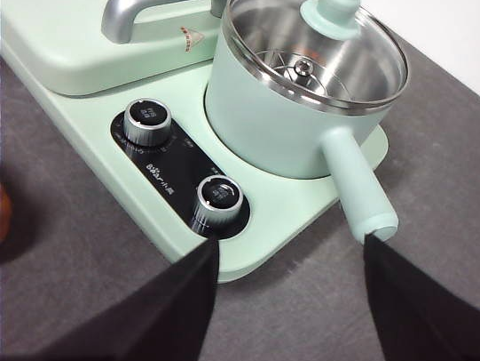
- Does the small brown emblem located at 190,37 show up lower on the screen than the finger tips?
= no
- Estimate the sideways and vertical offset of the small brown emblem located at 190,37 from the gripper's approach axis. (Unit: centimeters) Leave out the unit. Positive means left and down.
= [+9.1, -3.8]
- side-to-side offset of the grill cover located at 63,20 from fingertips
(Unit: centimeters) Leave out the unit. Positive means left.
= +17.9
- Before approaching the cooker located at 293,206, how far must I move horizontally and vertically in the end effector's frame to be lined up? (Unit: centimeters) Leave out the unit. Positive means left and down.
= [-0.1, +8.4]
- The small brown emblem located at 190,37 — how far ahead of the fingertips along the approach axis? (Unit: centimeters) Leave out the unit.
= 27.0
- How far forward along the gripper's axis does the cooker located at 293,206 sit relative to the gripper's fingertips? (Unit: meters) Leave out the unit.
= 0.178
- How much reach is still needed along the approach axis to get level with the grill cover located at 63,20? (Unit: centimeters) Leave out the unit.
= 22.8
